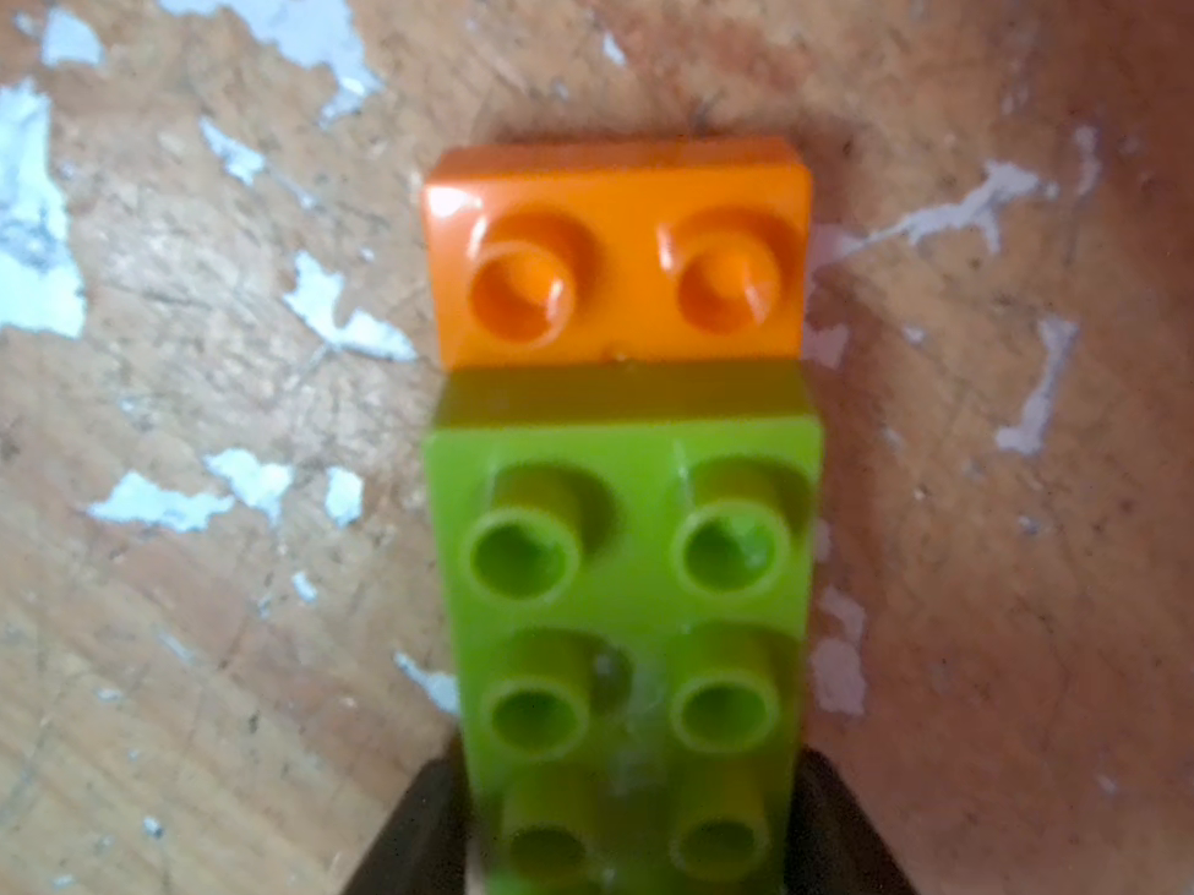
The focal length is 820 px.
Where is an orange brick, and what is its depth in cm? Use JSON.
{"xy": [619, 250], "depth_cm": 7.2}
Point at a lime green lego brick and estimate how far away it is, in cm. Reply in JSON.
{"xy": [630, 674], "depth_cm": 7.8}
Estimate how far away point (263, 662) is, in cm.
9.4
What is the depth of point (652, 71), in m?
0.079
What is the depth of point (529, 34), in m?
0.079
